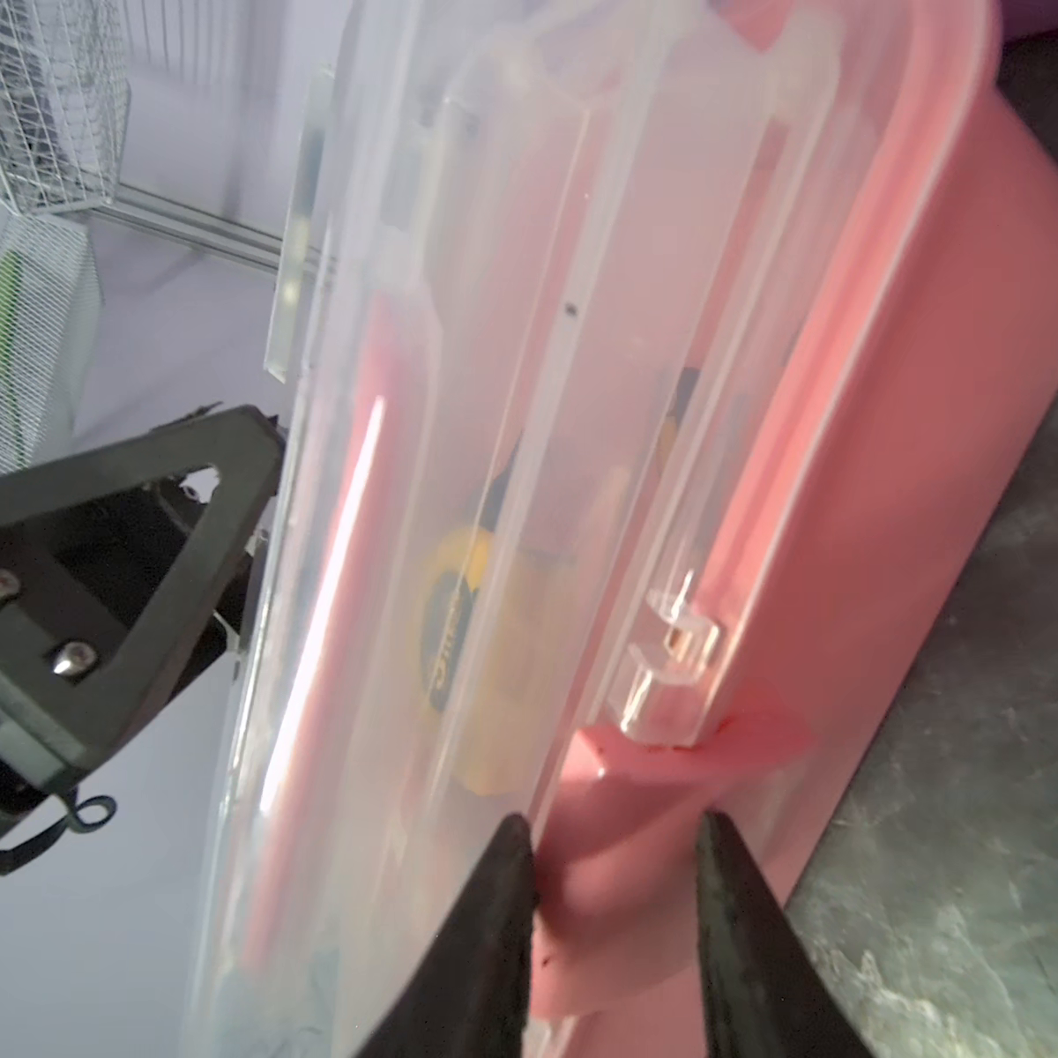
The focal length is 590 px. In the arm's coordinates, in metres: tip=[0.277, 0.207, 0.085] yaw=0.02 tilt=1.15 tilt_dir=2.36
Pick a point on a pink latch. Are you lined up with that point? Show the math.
Pink latch: at (622, 861)
Spot straight below the gripper: (895, 807)
Gap right in the image ~ 0.010 m (measured in the arm's xy plane; from this camera angle, the point appears left of the landing spot)
Gap up in the image ~ 0.002 m
Image right, in the arm's axes = (cos(yaw), sin(yaw)) = (cos(0.02), sin(0.02)) = (1.000, 0.020)
Image up, in the arm's axes = (-sin(yaw), cos(yaw)) = (-0.020, 1.000)
Move = gap right * image right + gap up * image up = 0.010 * (1.000, 0.020) + 0.002 * (-0.020, 1.000) = (0.010, 0.002) m
New position = tip + move = (0.277, 0.207) + (0.010, 0.002) = (0.287, 0.209) m
Length of the move = sqrt(0.010**2 + 0.002**2) = 0.010 m
Lined up (within 0.02 m)? 0.010 < 0.02, so yes
